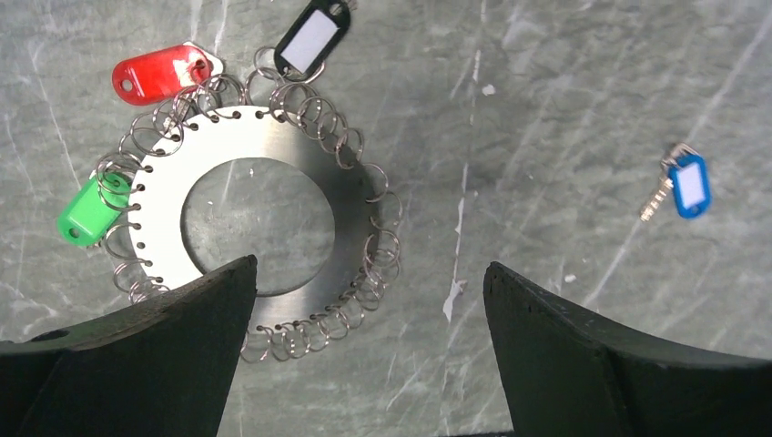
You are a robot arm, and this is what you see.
Based on the image, should the gripper go left or right to approach the red key located at (151, 76)?
A: right
B: left
B
In camera-relative terms, what left/right, up/down and forward/back movement carries the green key located at (86, 218) to the position of the red key located at (151, 76)?
A: right: 45 millimeters, up: 72 millimeters, back: 15 millimeters
B: left: 45 millimeters, down: 72 millimeters, back: 15 millimeters
C: left: 45 millimeters, up: 72 millimeters, back: 15 millimeters
D: right: 45 millimeters, down: 72 millimeters, back: 15 millimeters
A
